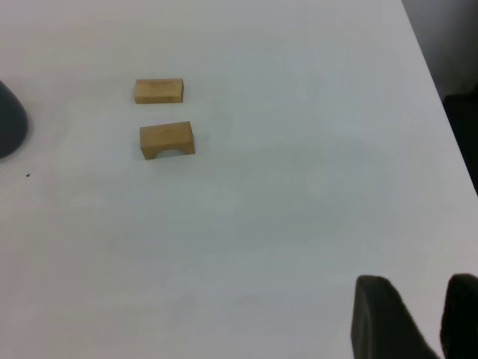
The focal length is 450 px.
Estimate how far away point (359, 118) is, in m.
0.564
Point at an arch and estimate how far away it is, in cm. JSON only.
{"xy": [167, 139], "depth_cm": 52.6}
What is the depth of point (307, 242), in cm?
48.9
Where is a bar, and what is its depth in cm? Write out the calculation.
Position in the image: (158, 90)
Endpoints: (134, 92), (183, 90)
Size in the image = √((183 - 134)² + (92 - 90)²) = 49 px
Actual size ≈ 6.1 cm
Depth = focal length · actual size / size in the image = 450 · 6.1 / 49 = 56.0 cm
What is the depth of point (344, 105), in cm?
57.4
